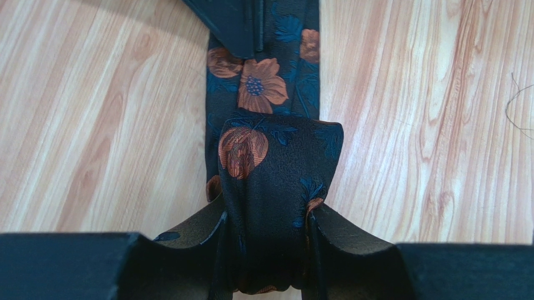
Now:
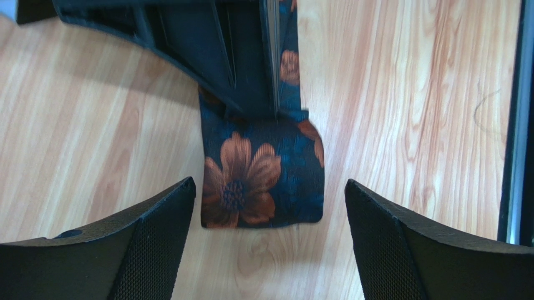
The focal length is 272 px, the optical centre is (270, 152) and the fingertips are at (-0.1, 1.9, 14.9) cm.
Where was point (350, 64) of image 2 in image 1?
[358, 49]
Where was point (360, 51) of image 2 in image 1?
[371, 35]
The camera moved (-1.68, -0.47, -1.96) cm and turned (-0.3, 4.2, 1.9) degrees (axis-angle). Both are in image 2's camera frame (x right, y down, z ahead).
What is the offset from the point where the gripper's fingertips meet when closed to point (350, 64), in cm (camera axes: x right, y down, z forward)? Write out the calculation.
Match in image 1: (358, 49)
Lens distortion: small
Corrected for the turn = (358, 49) rotated by (0.3, -4.2, -1.9) degrees = (333, 47)
Parallax in x = 333 - 350 = -17 px
Pixels from centre = 333 - 270 = 63 px
Depth = (focal length * move right - pixels from centre * move ahead) / parallax = (272 * (-1.68) - 63 * (-1.96)) / (-17) = (-456.96 - (-123.48)) / (-17) = -333.48 / (-17) = 19.6 cm
Right of the camera = (x - centre x) * depth / focal length = (350 - 270) * 19.6 / 272 = 5.8 cm
Down from the camera = (y - centre y) * depth / focal length = (64 - 152) * 19.6 / 272 = -6.3 cm
From the fingertips = (right, down, depth) - fingertips = (5.8, -6.3, 19.6) - (-0.1, 1.9, 14.9) = (5.9, -8.2, 4.7) cm
Between the fingers? no
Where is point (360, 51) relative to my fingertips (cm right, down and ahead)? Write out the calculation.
Match in image 1: (371, 35)
Lens distortion: small
Corrected for the turn = (371, 35) rotated by (0.3, -4.2, -1.9) degrees = (345, 33)
Parallax in y = 33 - 51 = -18 px
Pixels from centre = 33 - 152 = -119 px
Depth = (focal length * move down - pixels from centre * move ahead) / parallax = (272 * (-0.47) - (-119) * (-1.96)) / (-18) = (-127.84 - 233.24) / (-18) = -361.08 / (-18) = 20.1 cm
Right of the camera = (x - centre x) * depth / focal length = (360 - 270) * 20.1 / 272 = 6.7 cm
Down from the camera = (y - centre y) * depth / focal length = (51 - 152) * 20.1 / 272 = -7.5 cm
From the fingertips = (right, down, depth) - fingertips = (6.7, -7.5, 20.1) - (-0.1, 1.9, 14.9) = (6.8, -9.4, 5.2) cm
Between the fingers? no
